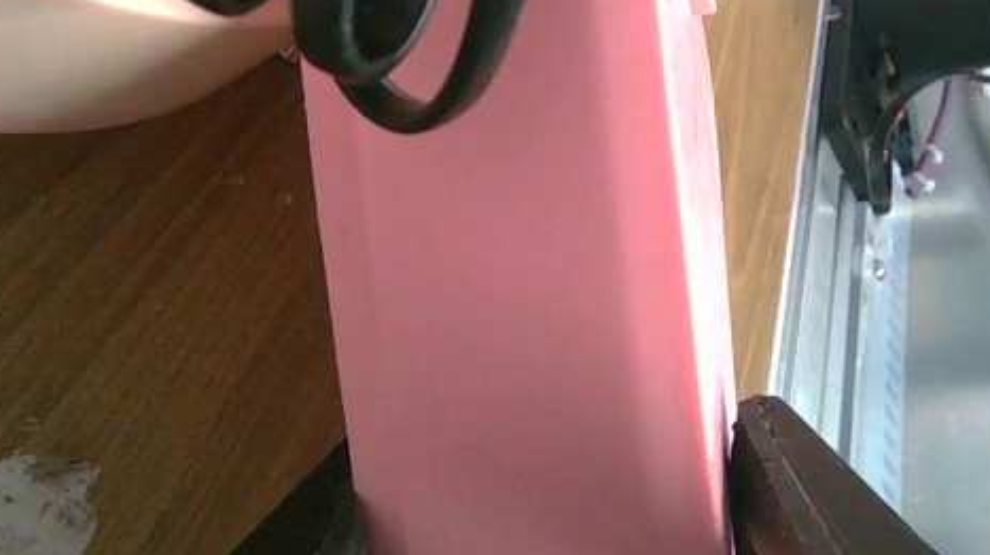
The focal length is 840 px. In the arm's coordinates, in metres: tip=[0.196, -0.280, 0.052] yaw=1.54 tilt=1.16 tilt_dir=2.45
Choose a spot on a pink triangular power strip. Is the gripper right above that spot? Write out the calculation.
Pink triangular power strip: at (516, 280)
Spot straight below the gripper: (582, 457)
Error right in the image ≈ -0.032 m
Error up in the image ≈ 0.013 m
Image right, in the arm's axes = (cos(yaw), sin(yaw)) = (cos(1.54), sin(1.54)) = (0.031, 1.000)
Image up, in the arm's axes = (-sin(yaw), cos(yaw)) = (-1.000, 0.031)
Move = error right × image right + error up × image up = -0.032 × (0.031, 1.000) + 0.013 × (-1.000, 0.031) = (-0.014, -0.032) m
New position = tip + move = (0.196, -0.280) + (-0.014, -0.032) = (0.182, -0.312) m
Distance to move = √((-0.014)² + (-0.032)²) = 0.035 m
Lined up (within 0.02 m)? 0.035 ≥ 0.02, so no
